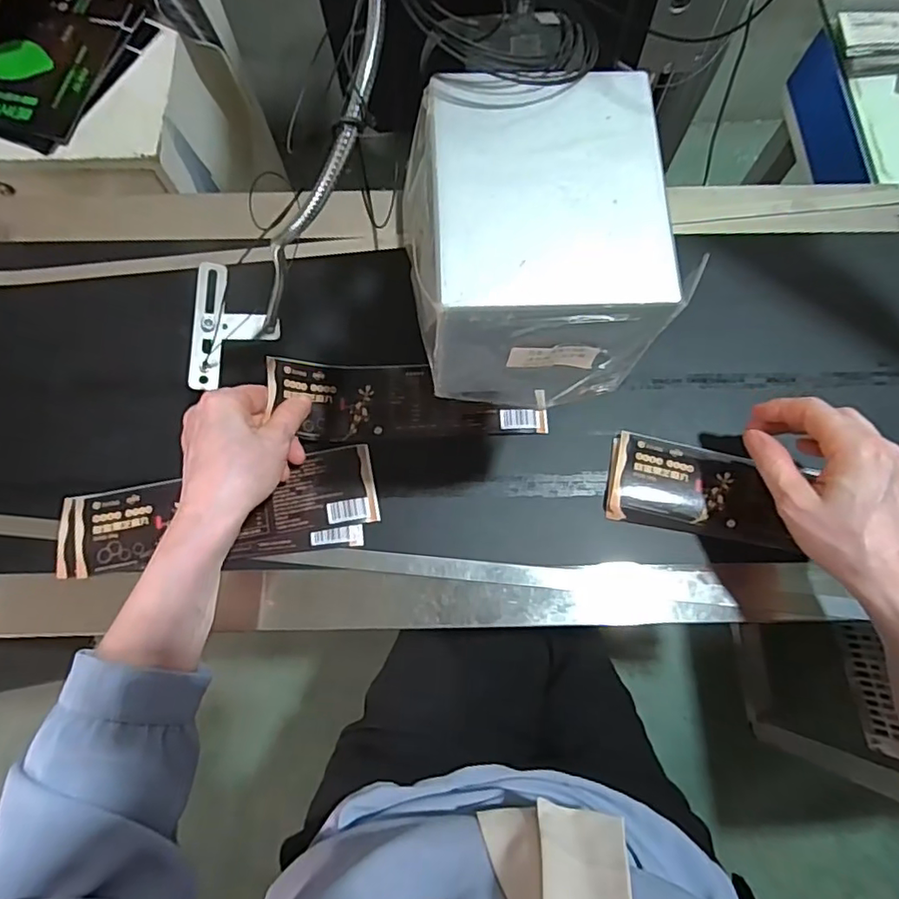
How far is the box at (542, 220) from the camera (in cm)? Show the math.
Opposite edges: (542, 86), (542, 409)
Physical size ~ 15.3 cm
Apparent size = 409 - 86 = 323 px
Focal length ~ 570 px
Distance from the camera = focal length * physical size / apparent size = 570 * 15.3 / 323 = 27.0 cm
